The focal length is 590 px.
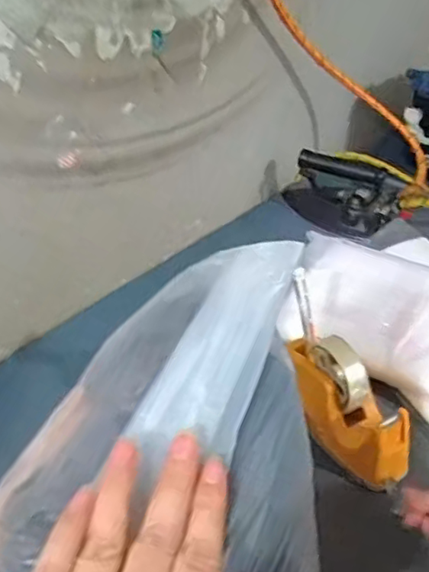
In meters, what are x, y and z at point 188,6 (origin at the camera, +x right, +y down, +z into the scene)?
(-0.035, -0.380, 0.808)

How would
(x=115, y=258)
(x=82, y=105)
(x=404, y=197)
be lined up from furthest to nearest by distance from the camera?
(x=404, y=197) → (x=115, y=258) → (x=82, y=105)

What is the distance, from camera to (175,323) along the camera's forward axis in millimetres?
345

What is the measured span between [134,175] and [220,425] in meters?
0.62

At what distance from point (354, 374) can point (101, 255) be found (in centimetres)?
41.3

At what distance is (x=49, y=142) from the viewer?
73.7 centimetres

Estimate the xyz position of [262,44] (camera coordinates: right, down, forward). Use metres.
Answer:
(0.079, -0.388, 0.946)

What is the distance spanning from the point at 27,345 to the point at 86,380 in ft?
1.74

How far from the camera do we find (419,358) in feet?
2.41

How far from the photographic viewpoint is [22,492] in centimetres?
30.1

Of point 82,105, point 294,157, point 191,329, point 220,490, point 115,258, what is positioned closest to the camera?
point 220,490

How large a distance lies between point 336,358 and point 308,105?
582mm

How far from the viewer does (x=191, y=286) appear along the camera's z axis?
0.36 m

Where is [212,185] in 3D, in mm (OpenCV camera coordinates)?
(-2, -171, 1014)

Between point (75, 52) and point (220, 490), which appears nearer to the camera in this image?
point (220, 490)

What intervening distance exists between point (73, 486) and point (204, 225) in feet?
2.52

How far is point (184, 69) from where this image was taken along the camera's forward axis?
0.85 metres

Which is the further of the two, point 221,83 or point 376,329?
point 221,83

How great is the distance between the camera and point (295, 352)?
72.1 cm

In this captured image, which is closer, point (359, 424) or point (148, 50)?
point (359, 424)

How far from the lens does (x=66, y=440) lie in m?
0.32

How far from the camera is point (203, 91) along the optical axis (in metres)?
0.90

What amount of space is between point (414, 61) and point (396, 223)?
2.418 ft
